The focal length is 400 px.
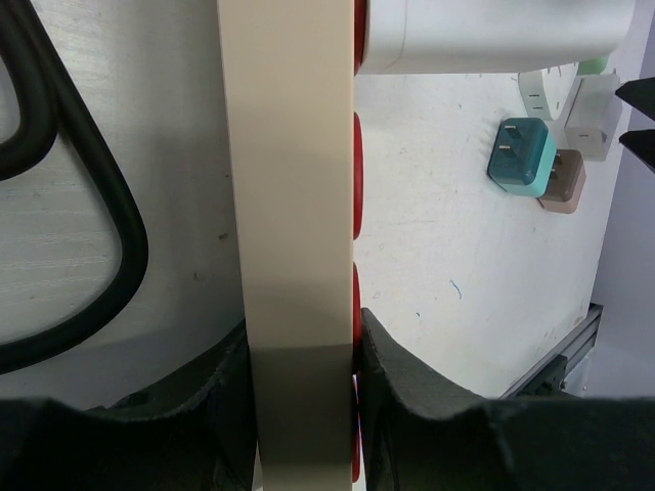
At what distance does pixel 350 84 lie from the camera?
0.088 metres

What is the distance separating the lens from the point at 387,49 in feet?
0.340

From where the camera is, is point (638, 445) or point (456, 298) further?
point (456, 298)

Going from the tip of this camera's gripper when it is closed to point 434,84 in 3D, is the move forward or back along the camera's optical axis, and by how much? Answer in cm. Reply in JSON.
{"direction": "forward", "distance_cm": 5.2}

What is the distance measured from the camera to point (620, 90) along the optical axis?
0.306 m

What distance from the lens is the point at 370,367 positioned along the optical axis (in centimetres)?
9.5

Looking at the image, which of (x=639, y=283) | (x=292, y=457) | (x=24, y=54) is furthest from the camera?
(x=639, y=283)

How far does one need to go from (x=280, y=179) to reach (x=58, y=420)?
0.067 metres

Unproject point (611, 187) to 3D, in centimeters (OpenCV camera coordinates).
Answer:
(39.0, -8.6, 55.6)

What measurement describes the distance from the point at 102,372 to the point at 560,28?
0.160m

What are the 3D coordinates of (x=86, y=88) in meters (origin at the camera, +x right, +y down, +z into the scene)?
(-0.062, -0.040, 0.098)

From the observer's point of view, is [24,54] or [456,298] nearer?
[24,54]

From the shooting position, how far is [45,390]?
0.345 feet

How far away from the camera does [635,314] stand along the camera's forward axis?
614 mm

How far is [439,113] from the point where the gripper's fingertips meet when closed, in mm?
130

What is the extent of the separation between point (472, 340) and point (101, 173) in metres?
0.275

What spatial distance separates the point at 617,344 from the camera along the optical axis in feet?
2.088

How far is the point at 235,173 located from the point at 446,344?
0.222 metres

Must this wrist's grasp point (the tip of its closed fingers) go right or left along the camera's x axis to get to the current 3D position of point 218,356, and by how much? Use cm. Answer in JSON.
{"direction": "left", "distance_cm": 2.1}

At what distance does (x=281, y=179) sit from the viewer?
3.67 inches

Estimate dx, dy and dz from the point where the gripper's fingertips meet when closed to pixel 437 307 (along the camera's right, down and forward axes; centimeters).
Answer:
(7.3, 1.3, 10.3)

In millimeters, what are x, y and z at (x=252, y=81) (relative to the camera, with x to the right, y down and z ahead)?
(-18, -36, 86)

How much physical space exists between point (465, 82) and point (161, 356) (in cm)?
20.4

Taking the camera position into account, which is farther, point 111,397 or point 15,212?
point 111,397

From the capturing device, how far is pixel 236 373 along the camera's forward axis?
0.304ft

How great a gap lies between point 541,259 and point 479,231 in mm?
155

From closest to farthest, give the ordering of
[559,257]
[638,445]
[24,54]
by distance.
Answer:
1. [638,445]
2. [24,54]
3. [559,257]
